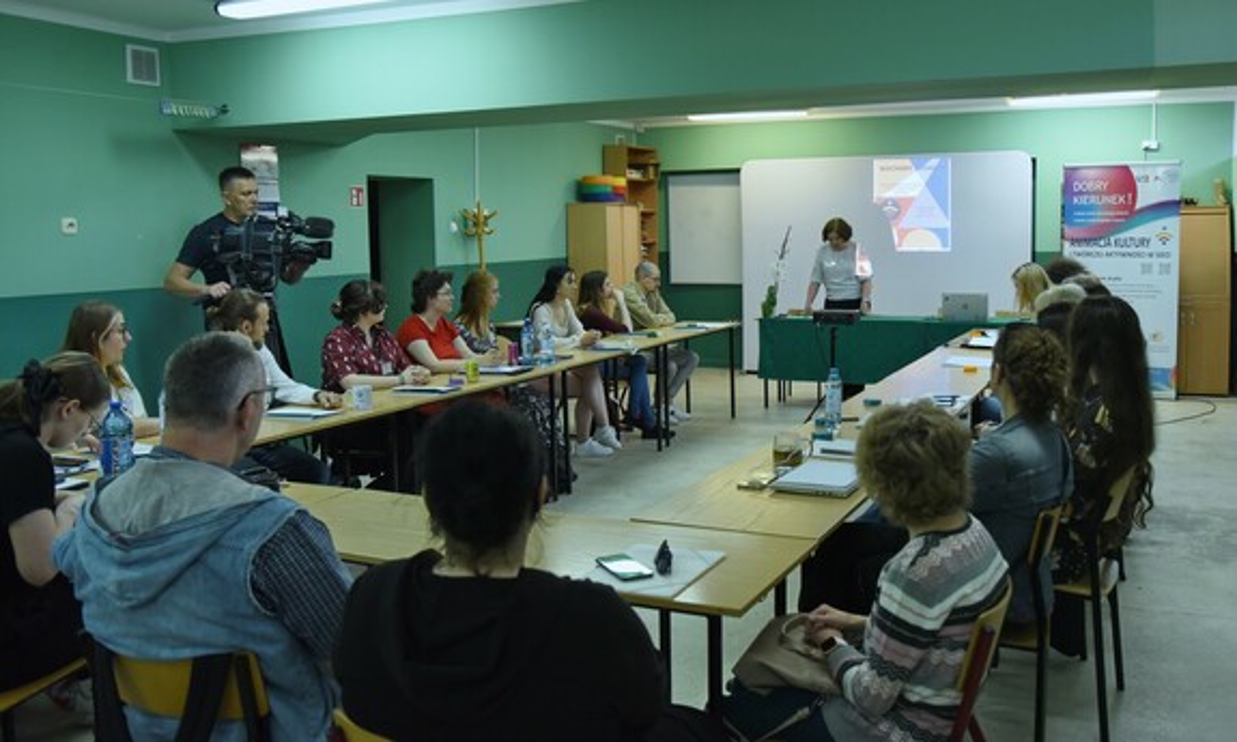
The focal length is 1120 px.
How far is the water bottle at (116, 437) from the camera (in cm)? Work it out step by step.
Edge pixels: (113, 397), (117, 474)
Physical size: about 23.9 cm
Size in pixels = sqrt((117 - 113)^2 + (474 - 397)^2) = 77 px
Depth = focal length * physical size / size in pixels = 1120 * 23.9 / 77 = 347.6 cm
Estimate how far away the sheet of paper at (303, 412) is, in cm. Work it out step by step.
Edge pixels: (268, 410), (338, 413)
Physical size: about 29.4 cm
Size in pixels = sqrt((338 - 268)^2 + (413 - 410)^2) = 70 px
Depth = focal length * physical size / size in pixels = 1120 * 29.4 / 70 = 470.4 cm
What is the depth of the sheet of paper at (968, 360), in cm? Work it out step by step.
Edge pixels: (944, 360), (991, 361)
Physical size: about 25.8 cm
Size in pixels = sqrt((991 - 944)^2 + (361 - 360)^2) = 47 px
Depth = focal length * physical size / size in pixels = 1120 * 25.8 / 47 = 614.8 cm
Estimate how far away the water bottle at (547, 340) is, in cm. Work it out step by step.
Edge pixels: (546, 323), (547, 364)
Physical size: about 23.9 cm
Size in pixels = sqrt((547 - 546)^2 + (364 - 323)^2) = 41 px
Depth = focal length * physical size / size in pixels = 1120 * 23.9 / 41 = 652.9 cm
